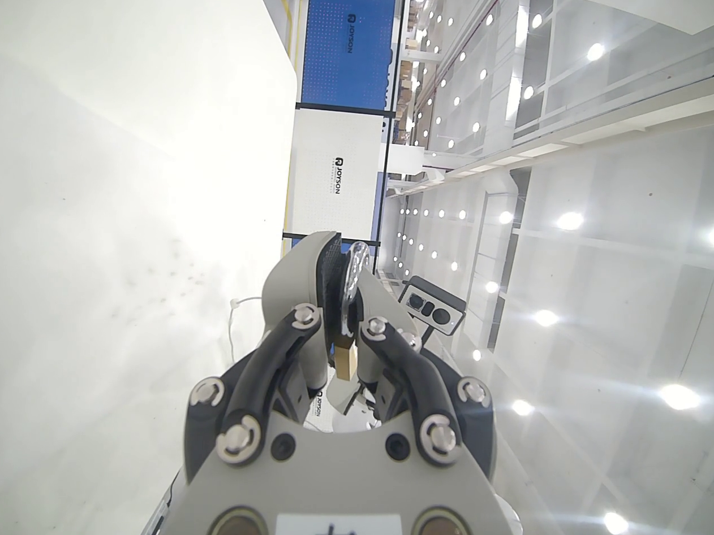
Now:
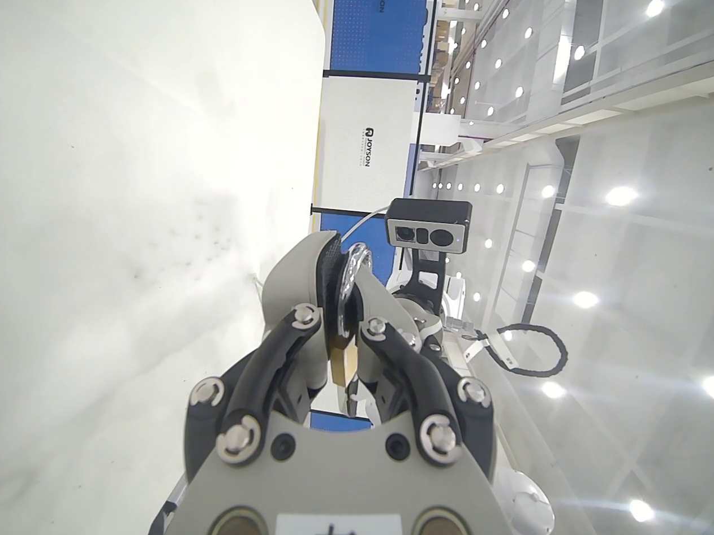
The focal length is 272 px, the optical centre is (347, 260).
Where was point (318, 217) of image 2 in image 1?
[289, 242]
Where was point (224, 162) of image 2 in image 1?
[201, 202]
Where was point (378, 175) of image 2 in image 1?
[348, 202]
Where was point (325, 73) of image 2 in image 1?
[297, 106]
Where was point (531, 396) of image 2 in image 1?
[502, 415]
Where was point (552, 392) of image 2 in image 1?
[521, 410]
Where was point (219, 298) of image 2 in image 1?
[192, 331]
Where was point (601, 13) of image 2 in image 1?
[548, 56]
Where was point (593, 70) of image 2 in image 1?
[541, 108]
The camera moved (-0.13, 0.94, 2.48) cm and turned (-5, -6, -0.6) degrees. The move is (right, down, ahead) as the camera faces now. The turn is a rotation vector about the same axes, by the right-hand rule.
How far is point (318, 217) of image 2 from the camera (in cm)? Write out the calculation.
Match in image 1: (289, 242)
Lens distortion: small
Corrected for the turn = (289, 242) rotated by (5, 6, 0.6) degrees = (318, 218)
Shift in y = 218 - 217 = 1 px, too small to triangulate
Depth by eye ≈ 327.8 cm
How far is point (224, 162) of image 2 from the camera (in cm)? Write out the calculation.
Match in image 1: (201, 202)
Lens distortion: small
Corrected for the turn = (201, 202) rotated by (5, 6, 0.6) degrees = (234, 179)
Shift in y = 179 - 162 = 17 px
Pixels from centre = 179 - 260 = -81 px
Depth = (focal length * move down - pixels from centre * move ahead) / shift = (272 * 0.94 - (-81) * 2.48) / 17 = (255.68 - (-200.88)) / 17 = 456.56 / 17 = 26.9 cm
